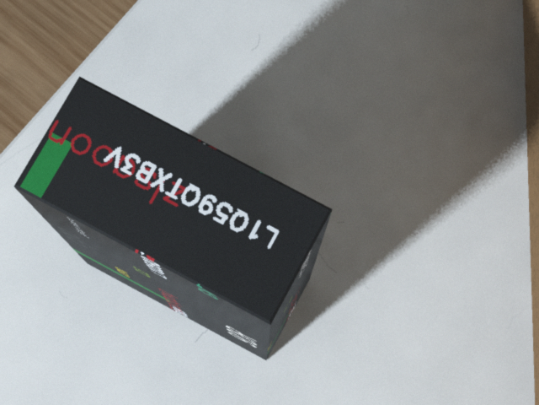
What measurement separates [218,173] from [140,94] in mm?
171

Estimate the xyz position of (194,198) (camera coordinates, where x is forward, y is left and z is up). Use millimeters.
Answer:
(336, 22, 1)

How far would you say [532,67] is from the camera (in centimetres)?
48.9

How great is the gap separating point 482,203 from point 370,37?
88 millimetres

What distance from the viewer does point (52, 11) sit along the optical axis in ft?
4.591

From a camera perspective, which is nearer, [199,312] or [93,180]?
[93,180]

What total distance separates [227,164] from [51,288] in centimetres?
17.0

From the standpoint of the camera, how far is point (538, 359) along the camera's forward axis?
0.470 meters

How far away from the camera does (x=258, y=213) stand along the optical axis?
33.6 cm

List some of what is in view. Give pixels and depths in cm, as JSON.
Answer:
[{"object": "box", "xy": [175, 217], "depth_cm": 33.5}]

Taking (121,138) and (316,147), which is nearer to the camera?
(121,138)

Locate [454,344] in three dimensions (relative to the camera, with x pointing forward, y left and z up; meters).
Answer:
(0.479, -0.077, -0.059)

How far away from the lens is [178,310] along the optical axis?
1.516ft

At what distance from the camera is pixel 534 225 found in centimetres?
48.1

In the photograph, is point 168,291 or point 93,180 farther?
point 168,291

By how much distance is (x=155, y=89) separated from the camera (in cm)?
50.0

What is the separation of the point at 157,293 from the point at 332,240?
87 millimetres

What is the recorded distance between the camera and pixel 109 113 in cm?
34.1
